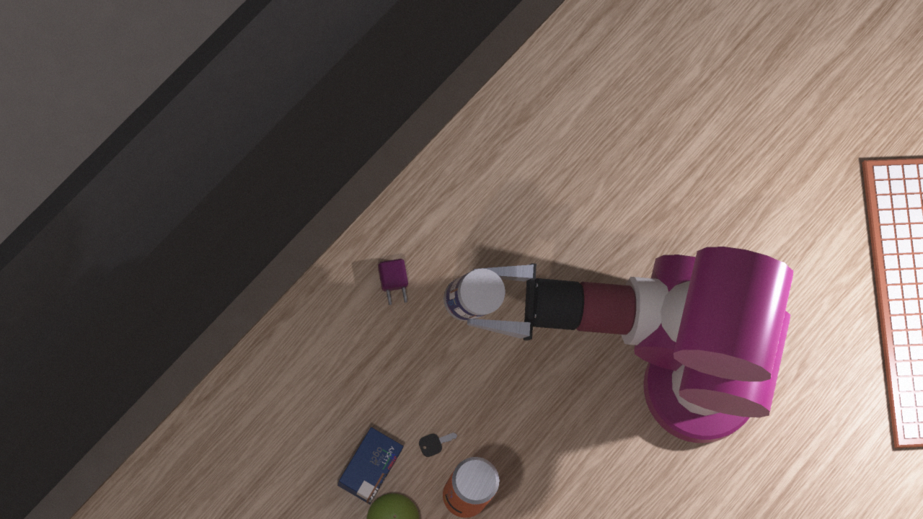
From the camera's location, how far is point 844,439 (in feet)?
8.242

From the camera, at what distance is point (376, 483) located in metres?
2.410

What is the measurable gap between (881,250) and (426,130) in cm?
105.1

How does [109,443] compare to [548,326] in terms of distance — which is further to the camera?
[109,443]

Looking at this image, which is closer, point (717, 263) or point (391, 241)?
point (717, 263)

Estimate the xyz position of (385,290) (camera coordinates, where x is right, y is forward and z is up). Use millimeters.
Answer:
(-91, 2494, -37)

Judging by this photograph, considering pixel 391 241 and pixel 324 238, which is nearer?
pixel 391 241

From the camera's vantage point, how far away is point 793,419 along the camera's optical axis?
8.243 ft

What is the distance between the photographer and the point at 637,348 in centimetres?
239.4

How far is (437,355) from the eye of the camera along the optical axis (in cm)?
249.2

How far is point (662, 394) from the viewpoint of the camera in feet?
8.101

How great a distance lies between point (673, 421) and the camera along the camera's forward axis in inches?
96.96

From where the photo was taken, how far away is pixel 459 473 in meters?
2.325

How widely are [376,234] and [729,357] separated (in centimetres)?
57.3

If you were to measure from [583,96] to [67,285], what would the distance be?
2.213 feet

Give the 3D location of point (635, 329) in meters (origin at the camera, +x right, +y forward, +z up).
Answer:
(0.198, 2.375, -0.080)

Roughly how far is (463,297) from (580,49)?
453 mm
